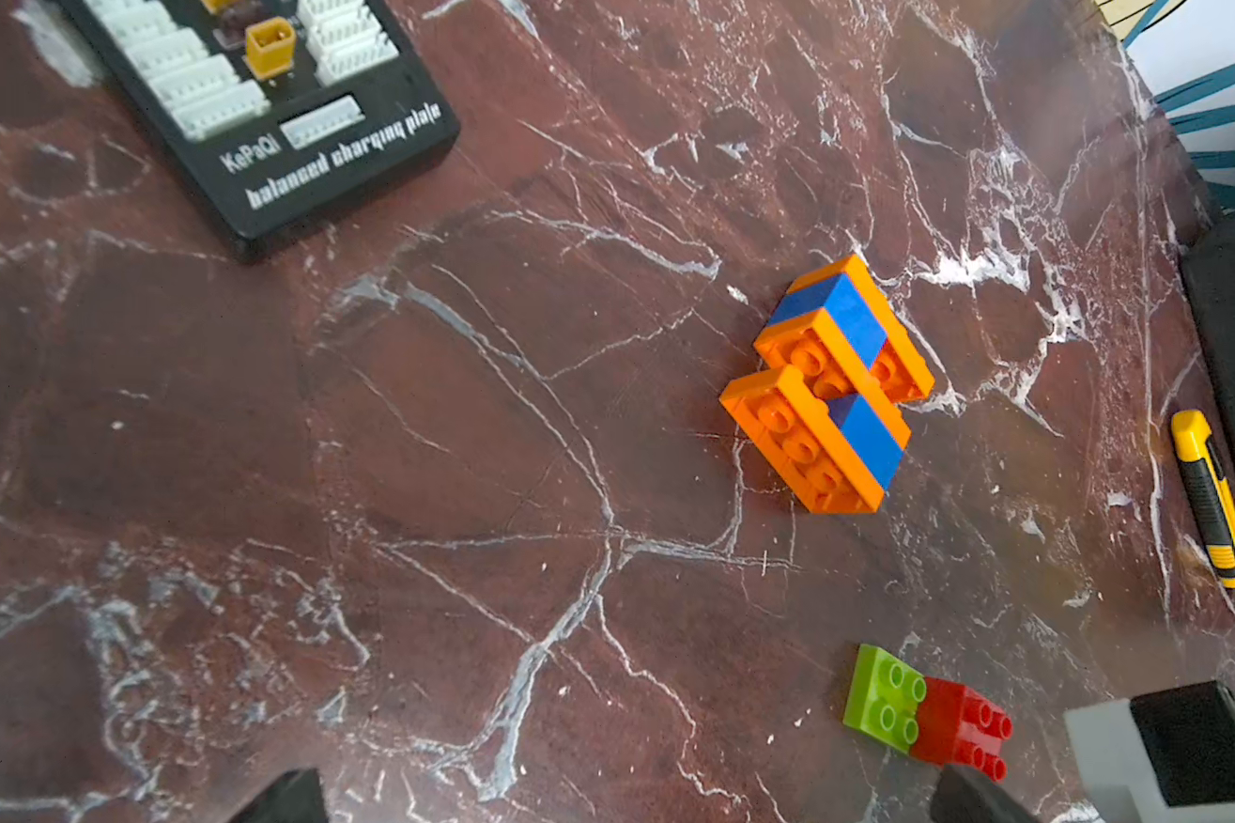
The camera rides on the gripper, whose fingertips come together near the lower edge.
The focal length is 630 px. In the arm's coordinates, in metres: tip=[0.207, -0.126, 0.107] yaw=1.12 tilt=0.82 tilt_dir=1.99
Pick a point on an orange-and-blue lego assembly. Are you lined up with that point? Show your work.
Orange-and-blue lego assembly: at (812, 410)
Where the gripper would land if lowered vertically: (426, 671)
Error right in the picture: about 0.121 m
Error up in the picture: about 0.075 m
Picture right, in the arm's axes = (cos(yaw), sin(yaw)) = (cos(1.12), sin(1.12)) = (0.436, 0.900)
Picture up, in the arm's axes = (-sin(yaw), cos(yaw)) = (-0.900, 0.436)
Move = error right * picture right + error up * picture up = 0.121 * (0.436, 0.900) + 0.075 * (-0.900, 0.436) = (-0.015, 0.142) m
Target = tip + move = (0.207, -0.126) + (-0.015, 0.142) = (0.192, 0.016) m
Length of the move = sqrt((-0.015)^2 + 0.142^2) = 0.143 m
Lined up (within 0.02 m)? 0.143 >= 0.02, so no
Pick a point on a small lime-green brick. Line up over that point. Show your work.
Small lime-green brick: at (887, 688)
Where the gripper would land if lowered vertically: (426, 671)
Error right in the picture: about 0.184 m
Error up in the picture: about -0.025 m
Picture right, in the arm's axes = (cos(yaw), sin(yaw)) = (cos(1.12), sin(1.12)) = (0.436, 0.900)
Picture up, in the arm's axes = (-sin(yaw), cos(yaw)) = (-0.900, 0.436)
Move = error right * picture right + error up * picture up = 0.184 * (0.436, 0.900) + (-0.025) * (-0.900, 0.436) = (0.103, 0.155) m
Target = tip + move = (0.207, -0.126) + (0.103, 0.155) = (0.310, 0.029) m
Length of the move = sqrt(0.103^2 + 0.155^2) = 0.186 m
Already lined up (within 0.02 m)? 0.186 >= 0.02, so no
